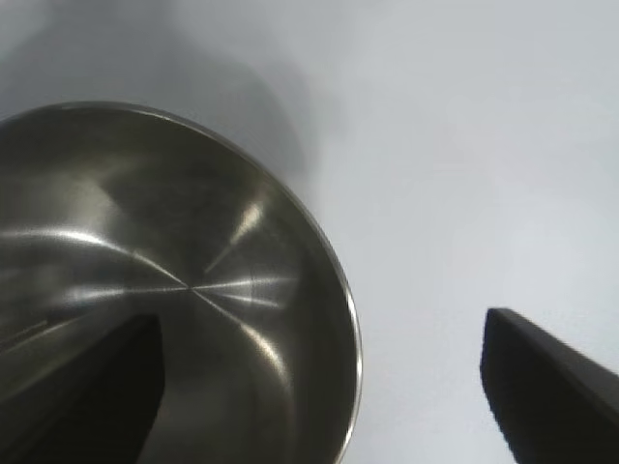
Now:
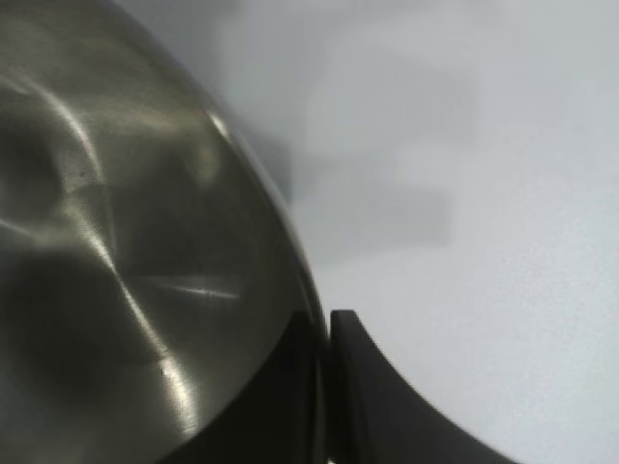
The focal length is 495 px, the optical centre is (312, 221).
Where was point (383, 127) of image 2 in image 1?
[371, 193]
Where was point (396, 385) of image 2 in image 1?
on the gripper
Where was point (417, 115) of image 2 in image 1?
[394, 187]
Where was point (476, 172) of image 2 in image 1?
[430, 228]
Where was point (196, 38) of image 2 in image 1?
[248, 123]
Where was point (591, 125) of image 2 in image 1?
[506, 203]
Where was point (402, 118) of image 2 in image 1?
[384, 188]
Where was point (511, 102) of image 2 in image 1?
[456, 184]
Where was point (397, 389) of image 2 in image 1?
on the gripper
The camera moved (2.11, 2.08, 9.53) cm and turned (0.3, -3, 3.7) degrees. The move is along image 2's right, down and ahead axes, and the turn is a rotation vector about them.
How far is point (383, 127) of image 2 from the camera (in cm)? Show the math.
Same point in image 1: (371, 193)
Lens distortion: small
Corrected for the turn = (371, 193) rotated by (-0.3, 3, -3.7) degrees = (396, 191)
Disparity in y = 191 - 127 = 64 px
Pixels from centre = 191 - 221 = -30 px
Depth = (focal length · move down - pixels from centre · move ahead) / disparity = (495 · 2.08 - (-30) · 9.53) / 64 = (1029.6 - (-285.9)) / 64 = 1315.5 / 64 = 20.6 cm
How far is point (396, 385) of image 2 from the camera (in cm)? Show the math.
Same point in image 1: it moves with the camera, so can't triangulate
Depth ≈ 8.4 cm
